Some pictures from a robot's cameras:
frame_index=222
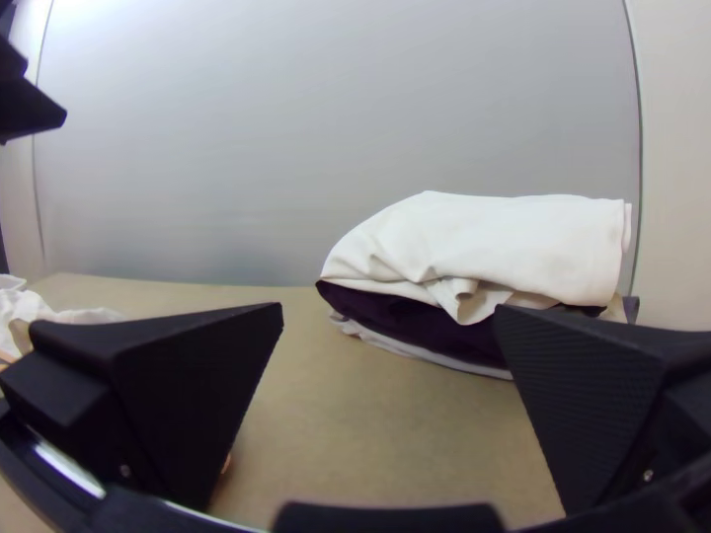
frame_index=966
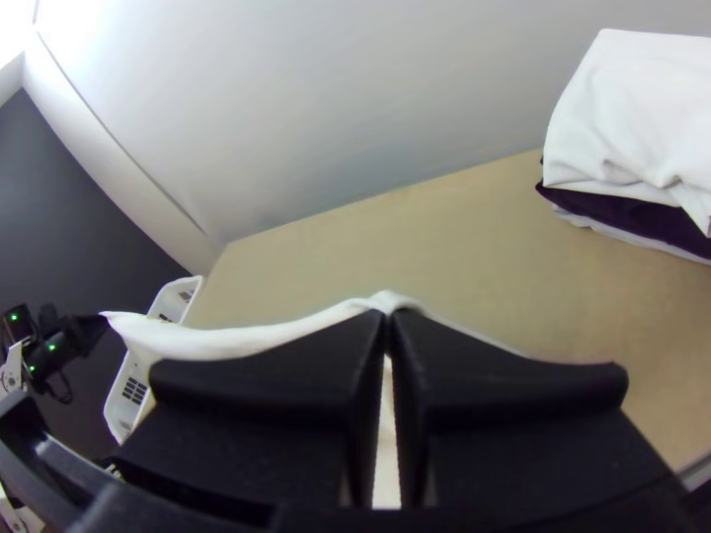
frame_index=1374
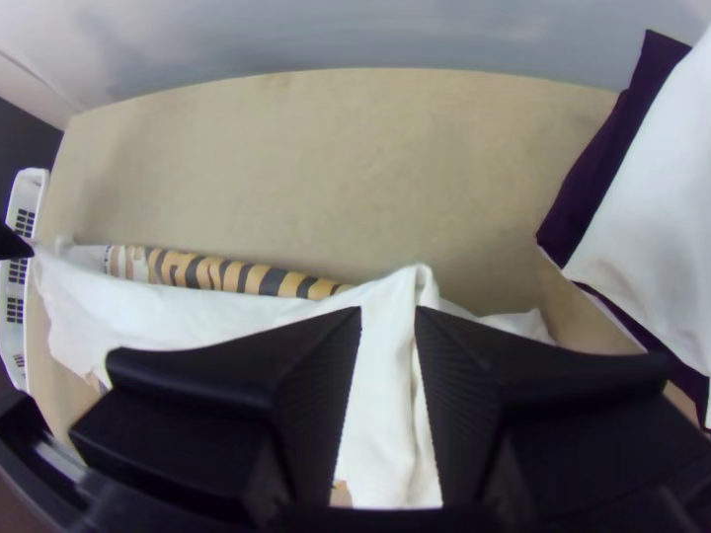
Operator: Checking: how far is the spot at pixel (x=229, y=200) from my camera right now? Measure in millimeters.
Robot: 310 mm
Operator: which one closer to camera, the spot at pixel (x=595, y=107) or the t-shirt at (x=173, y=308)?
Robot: The spot at pixel (x=595, y=107)
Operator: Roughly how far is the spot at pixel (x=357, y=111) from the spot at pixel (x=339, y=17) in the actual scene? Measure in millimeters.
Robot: 194 mm
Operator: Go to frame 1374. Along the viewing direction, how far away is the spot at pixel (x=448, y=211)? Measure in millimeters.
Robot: 250 mm
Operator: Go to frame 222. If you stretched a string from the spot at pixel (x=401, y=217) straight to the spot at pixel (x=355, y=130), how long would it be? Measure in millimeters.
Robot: 309 mm
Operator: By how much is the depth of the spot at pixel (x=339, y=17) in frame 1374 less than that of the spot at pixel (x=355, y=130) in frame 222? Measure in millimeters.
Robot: 270 mm
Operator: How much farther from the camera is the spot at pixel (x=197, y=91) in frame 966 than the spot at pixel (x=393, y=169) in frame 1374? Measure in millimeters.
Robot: 427 mm
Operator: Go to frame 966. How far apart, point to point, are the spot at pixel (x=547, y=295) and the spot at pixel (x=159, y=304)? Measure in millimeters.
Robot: 1217 mm
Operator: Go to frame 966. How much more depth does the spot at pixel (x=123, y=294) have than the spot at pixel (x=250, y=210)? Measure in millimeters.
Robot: 419 mm
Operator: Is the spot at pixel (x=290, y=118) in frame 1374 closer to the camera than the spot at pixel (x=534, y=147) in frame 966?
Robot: Yep
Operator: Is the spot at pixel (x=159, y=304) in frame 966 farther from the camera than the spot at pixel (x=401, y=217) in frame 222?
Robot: Yep
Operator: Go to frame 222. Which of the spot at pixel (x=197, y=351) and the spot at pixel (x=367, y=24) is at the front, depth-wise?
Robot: The spot at pixel (x=197, y=351)
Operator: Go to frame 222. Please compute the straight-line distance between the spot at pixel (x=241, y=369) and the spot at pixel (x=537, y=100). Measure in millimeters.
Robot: 703 mm
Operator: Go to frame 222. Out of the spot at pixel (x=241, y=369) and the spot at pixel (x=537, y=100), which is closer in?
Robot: The spot at pixel (x=241, y=369)
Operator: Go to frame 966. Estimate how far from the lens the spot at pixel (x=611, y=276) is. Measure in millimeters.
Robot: 263 mm
